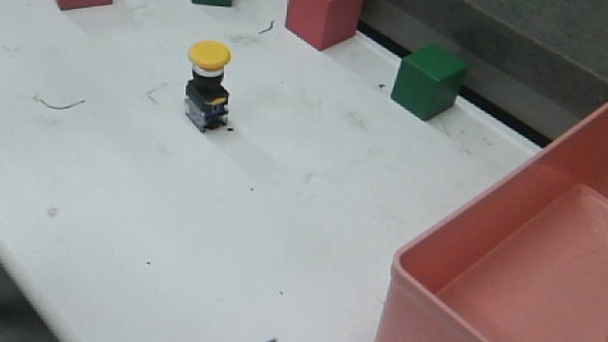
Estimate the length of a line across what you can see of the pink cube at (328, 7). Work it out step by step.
Actual span ≈ 8.2 cm
Endpoints: (288, 2), (360, 11)
Span in the image = √((360 − 288)² + (11 − 2)²) = 73 px
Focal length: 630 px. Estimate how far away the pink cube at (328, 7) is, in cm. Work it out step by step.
Distance from the camera = focal length × actual span ÷ span in the image = 630 × 8.2 ÷ 73 = 70.8 cm
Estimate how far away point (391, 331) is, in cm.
42.9
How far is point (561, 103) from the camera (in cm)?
59.7
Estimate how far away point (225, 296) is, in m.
0.49
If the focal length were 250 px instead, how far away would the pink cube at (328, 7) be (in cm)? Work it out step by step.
Distance from the camera = focal length × actual span ÷ span in the image = 250 × 8.2 ÷ 73 = 28.1 cm
